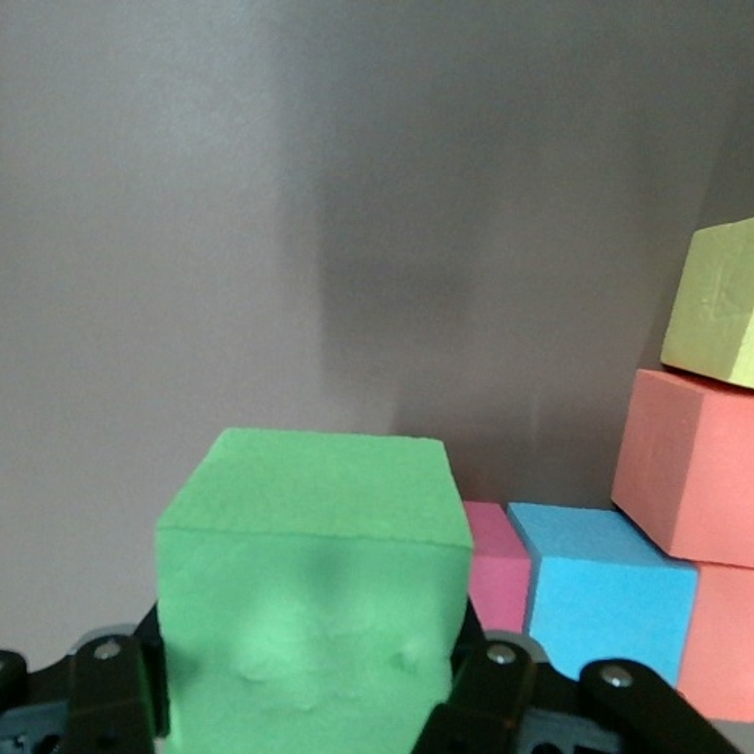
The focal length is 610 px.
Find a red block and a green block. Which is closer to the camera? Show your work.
Red block: pixel (732, 475), depth ≈ 21.5 cm
Green block: pixel (316, 550), depth ≈ 11.2 cm
Depths: 11.2 < 21.5
Closer: green block
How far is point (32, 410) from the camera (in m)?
0.276
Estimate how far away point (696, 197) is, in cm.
25.5
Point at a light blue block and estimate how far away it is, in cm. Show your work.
Position in the image: (607, 596)
Opposite edges: (529, 589), (692, 599)
Size in the image = √((692 - 529)² + (599 - 589)²) = 163 px
Actual size ≈ 6.1 cm
Depth = focal length · actual size / size in the image = 610 · 6.1 / 163 = 22.8 cm
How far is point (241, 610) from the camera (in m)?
0.115
